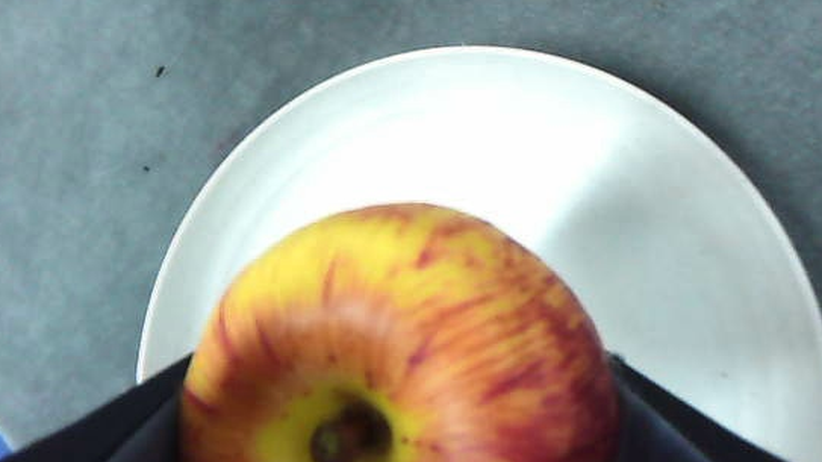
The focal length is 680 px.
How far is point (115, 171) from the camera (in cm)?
27.2
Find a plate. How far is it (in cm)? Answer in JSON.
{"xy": [533, 143], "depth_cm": 21.3}
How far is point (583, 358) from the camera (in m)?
0.096
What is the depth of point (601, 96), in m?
0.193
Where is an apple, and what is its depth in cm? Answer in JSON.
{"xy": [398, 382], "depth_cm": 9.2}
